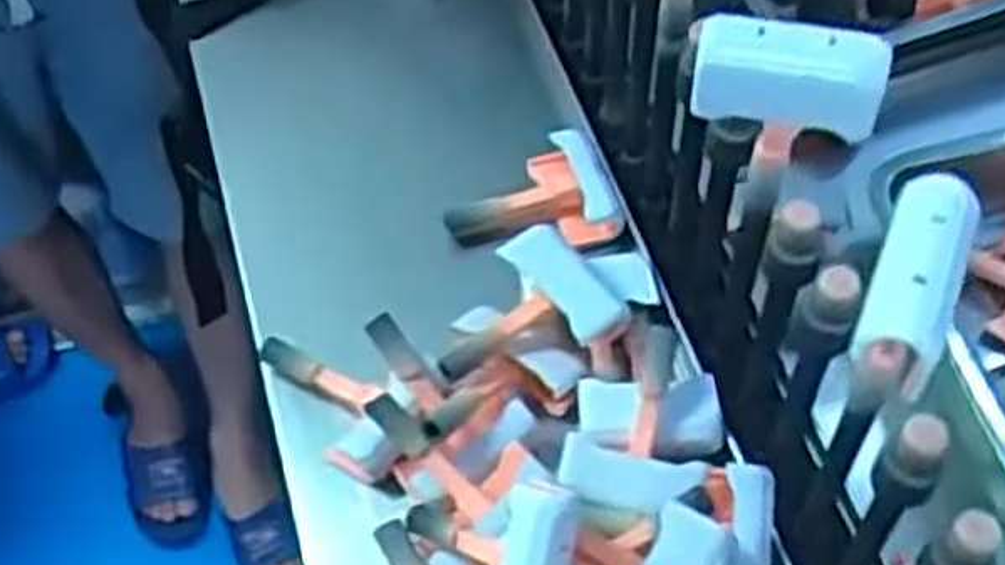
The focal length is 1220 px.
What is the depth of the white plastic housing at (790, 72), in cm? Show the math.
Opposite edges: (694, 61), (885, 93)
True size ≈ 8.1 cm
Apparent size = √((885 - 694)² + (93 - 61)²) = 194 px
Distance = focal length · true size / apparent size = 1220 · 8.1 / 194 = 50.9 cm
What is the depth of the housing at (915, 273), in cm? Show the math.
Opposite edges: (969, 186), (902, 399)
True size ≈ 8.0 cm
Apparent size = √((969 - 902)² + (399 - 186)²) = 223 px
Distance = focal length · true size / apparent size = 1220 · 8.0 / 223 = 43.8 cm
